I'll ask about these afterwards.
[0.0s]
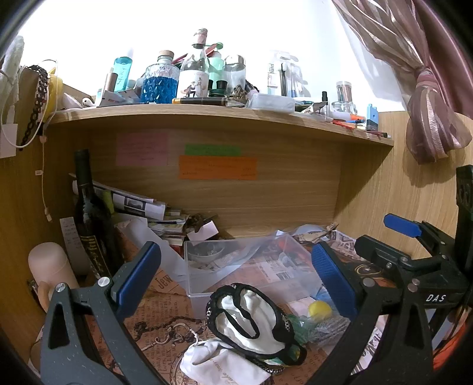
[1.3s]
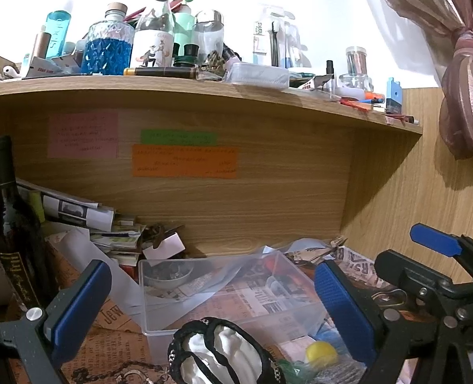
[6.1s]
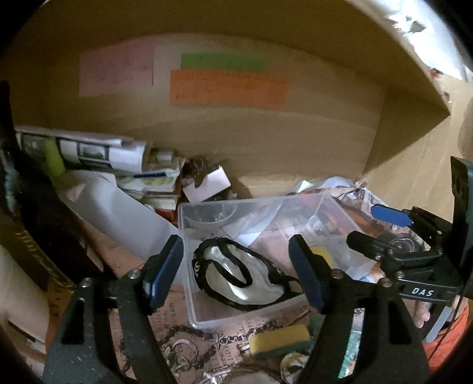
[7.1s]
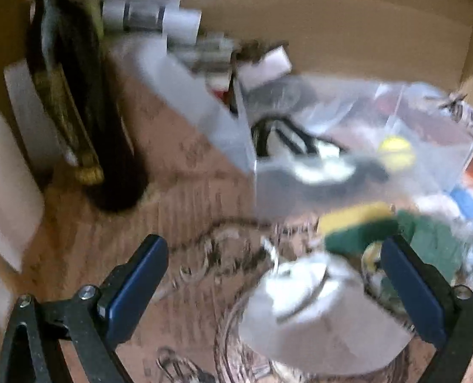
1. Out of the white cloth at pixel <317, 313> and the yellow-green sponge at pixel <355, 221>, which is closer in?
white cloth
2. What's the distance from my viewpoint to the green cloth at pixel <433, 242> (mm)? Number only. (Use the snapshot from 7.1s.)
162
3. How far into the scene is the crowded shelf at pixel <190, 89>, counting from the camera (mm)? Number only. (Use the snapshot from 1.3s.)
231
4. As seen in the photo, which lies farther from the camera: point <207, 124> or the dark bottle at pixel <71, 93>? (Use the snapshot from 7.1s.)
point <207, 124>
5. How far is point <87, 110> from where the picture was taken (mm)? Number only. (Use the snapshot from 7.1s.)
192
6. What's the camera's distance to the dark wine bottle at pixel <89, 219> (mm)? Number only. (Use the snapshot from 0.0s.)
210
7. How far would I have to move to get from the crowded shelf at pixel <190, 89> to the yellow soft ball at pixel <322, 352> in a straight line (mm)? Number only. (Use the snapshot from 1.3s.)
346
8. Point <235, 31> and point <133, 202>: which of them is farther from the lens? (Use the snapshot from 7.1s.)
point <235, 31>
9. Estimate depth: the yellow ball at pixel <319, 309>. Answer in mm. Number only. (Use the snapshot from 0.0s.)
233
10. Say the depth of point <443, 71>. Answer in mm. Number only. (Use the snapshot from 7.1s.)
379
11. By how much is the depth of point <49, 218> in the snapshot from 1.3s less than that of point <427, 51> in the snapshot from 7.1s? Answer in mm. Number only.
72
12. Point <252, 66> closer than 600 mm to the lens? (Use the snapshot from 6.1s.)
yes
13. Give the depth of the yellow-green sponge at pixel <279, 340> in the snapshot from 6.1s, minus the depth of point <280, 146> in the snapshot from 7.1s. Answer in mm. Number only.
-113
